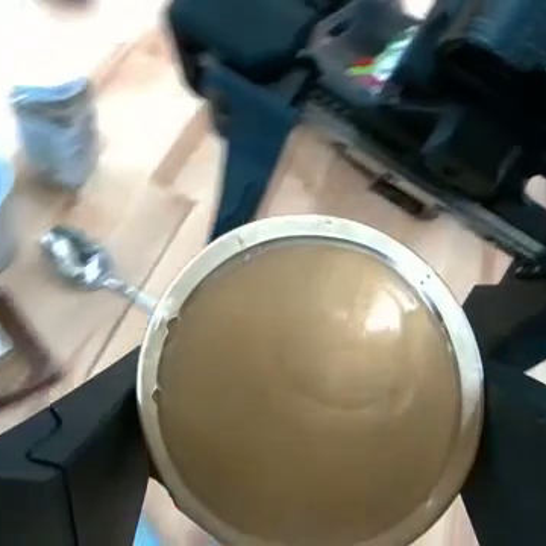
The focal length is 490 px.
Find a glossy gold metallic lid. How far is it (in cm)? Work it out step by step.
Pixel: (313, 376)
Edges: (140, 380), (481, 380)
Size in pixels = 481 - 140 = 341 px
True size ≈ 5.7 cm
Depth = focal length * true size / size in pixels = 490 * 5.7 / 341 = 8.2 cm
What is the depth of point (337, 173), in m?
0.460
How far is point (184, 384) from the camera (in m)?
0.082
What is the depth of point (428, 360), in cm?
8.1
